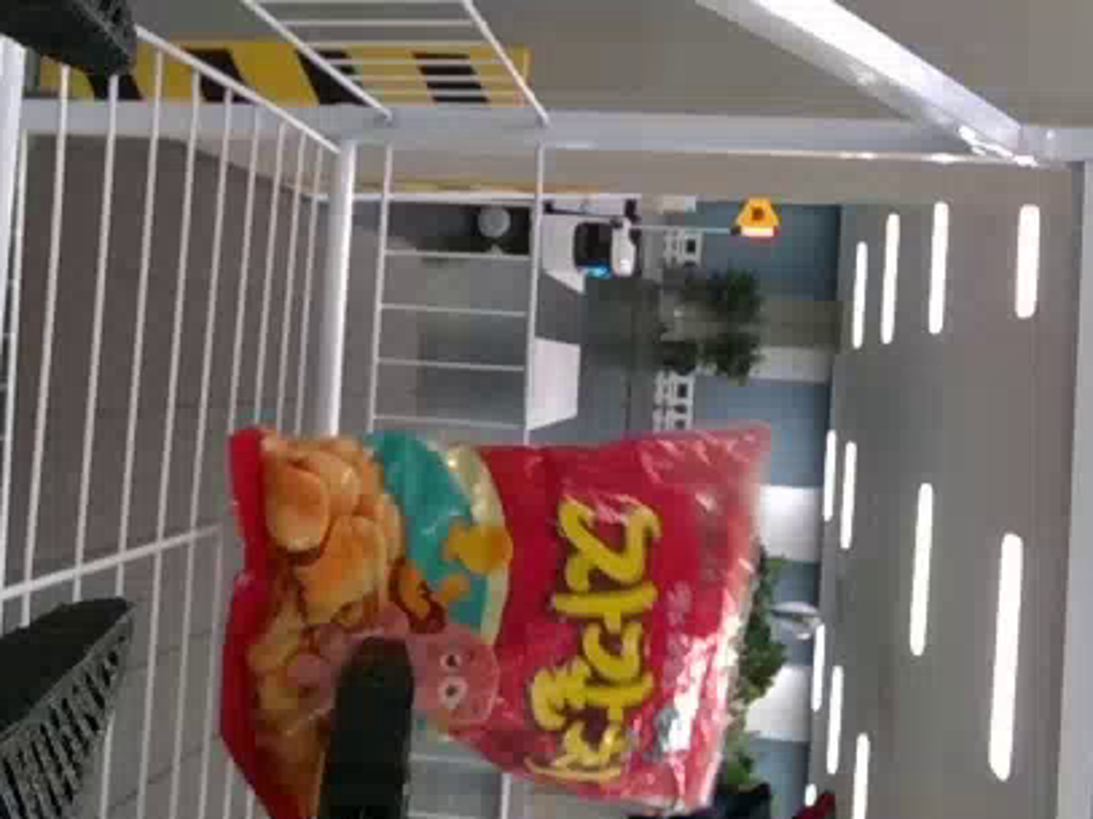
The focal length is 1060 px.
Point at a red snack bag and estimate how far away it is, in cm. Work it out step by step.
Position in the image: (565, 586)
Endpoints: (229, 635), (737, 635)
Size in pixels = 737 - 229 = 508 px
Actual size ~ 19.4 cm
Depth = focal length * actual size / size in pixels = 1060 * 19.4 / 508 = 40.5 cm
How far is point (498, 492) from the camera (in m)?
0.42
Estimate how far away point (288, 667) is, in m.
0.39
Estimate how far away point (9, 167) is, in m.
0.26
